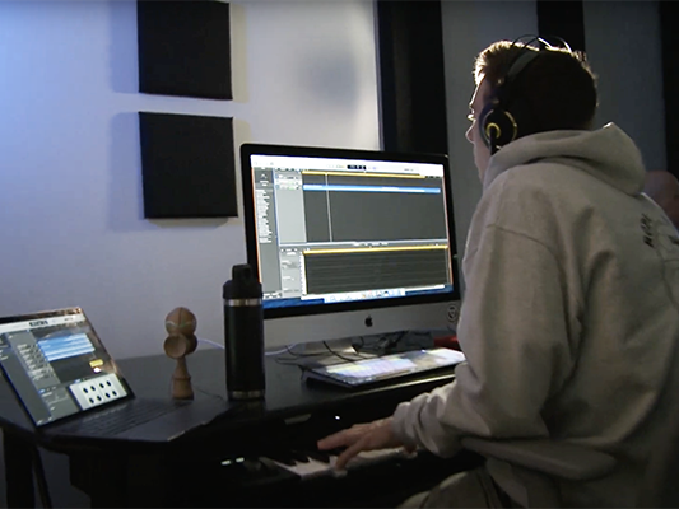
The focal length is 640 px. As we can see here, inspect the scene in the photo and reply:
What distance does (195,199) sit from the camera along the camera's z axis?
1944mm

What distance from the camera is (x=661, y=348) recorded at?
3.03 ft

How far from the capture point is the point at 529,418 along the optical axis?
897 mm

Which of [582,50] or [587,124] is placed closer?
[587,124]

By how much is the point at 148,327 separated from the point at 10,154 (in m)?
0.59

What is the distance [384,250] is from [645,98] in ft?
6.72

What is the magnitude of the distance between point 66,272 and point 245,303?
83cm

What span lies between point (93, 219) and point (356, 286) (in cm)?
77

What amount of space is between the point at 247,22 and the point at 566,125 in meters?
1.29

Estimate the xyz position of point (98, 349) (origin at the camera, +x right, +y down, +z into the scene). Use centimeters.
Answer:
(-45, 18, 120)

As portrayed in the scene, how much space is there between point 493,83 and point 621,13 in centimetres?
214

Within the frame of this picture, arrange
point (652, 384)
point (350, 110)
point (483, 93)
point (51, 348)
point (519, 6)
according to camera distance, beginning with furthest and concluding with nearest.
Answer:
point (519, 6) > point (350, 110) > point (483, 93) > point (51, 348) > point (652, 384)

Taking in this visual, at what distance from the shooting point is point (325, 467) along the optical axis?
113 cm

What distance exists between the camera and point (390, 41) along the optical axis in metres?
2.33

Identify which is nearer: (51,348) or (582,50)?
(51,348)

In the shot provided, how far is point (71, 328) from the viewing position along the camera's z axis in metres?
1.18

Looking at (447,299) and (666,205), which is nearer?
(447,299)

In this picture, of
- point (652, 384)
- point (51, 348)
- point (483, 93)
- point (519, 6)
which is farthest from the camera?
point (519, 6)

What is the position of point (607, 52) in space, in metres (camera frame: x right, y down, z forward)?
(1.24, -0.93, 2.94)

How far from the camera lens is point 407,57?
7.70ft

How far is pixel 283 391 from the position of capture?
47.8 inches

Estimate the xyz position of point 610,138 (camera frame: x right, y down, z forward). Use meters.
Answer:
(0.45, -0.19, 1.05)

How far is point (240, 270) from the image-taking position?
46.2 inches
